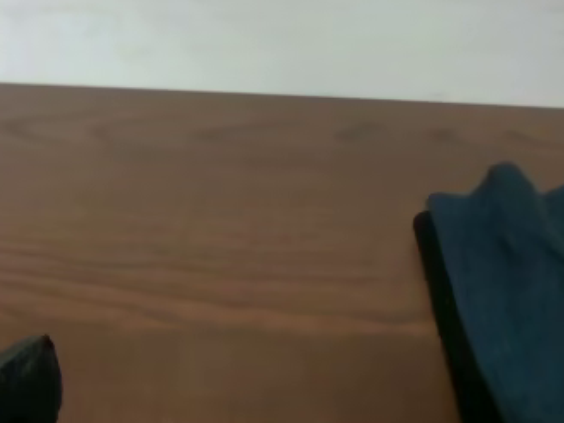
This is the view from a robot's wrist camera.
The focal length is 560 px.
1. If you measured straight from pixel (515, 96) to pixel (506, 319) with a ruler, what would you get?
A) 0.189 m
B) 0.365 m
B) 0.365 m
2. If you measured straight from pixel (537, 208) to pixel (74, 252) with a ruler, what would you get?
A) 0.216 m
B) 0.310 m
B) 0.310 m
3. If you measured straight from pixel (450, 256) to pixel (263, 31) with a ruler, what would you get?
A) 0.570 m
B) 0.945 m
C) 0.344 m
C) 0.344 m
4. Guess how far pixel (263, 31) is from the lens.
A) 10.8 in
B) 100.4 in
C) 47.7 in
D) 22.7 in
D) 22.7 in
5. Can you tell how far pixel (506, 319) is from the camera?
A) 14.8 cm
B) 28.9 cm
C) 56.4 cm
B) 28.9 cm
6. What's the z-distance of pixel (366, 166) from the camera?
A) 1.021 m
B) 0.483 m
B) 0.483 m
